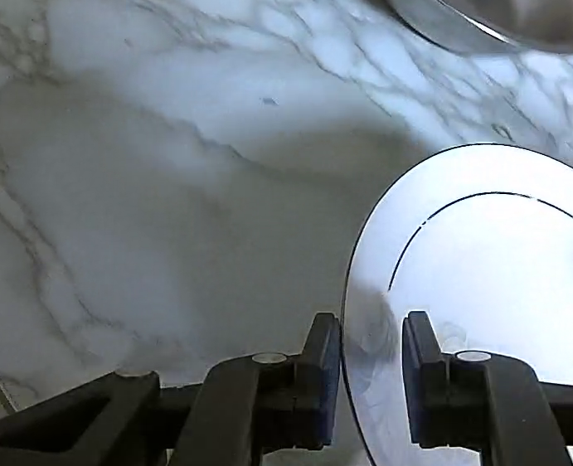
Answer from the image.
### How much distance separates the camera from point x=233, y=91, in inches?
Roughly 11.1in from the viewpoint.

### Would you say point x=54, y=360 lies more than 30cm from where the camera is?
nope

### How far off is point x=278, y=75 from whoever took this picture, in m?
Maybe 0.293m.

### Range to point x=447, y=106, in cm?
32.2cm from the camera.

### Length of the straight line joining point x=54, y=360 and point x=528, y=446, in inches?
That's roughly 7.2in.

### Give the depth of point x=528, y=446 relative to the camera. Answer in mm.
72mm.

